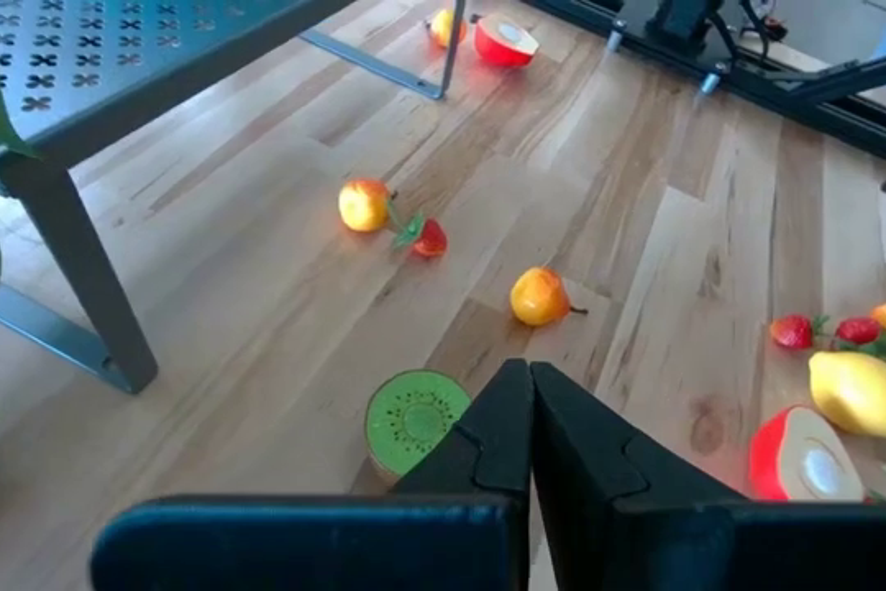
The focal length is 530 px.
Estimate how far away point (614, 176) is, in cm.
41.6
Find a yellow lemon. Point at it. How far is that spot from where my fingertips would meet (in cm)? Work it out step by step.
Where the fingertips would meet: pixel (525, 392), depth ≈ 11.0 cm
Yellow lemon: pixel (860, 396), depth ≈ 28.9 cm
Ahead = object depth − fingertip depth = 28.9 − 11.0 = 17.9 cm
Right of the fingertips ≈ 20.1 cm
Down from the fingertips ≈ 3.4 cm
Straight-line distance = √(ahead² + right² + down²) = √(17.9² + 20.1² + 3.4²) = 27.1 cm
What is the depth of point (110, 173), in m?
0.311
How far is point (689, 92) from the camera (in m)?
0.532
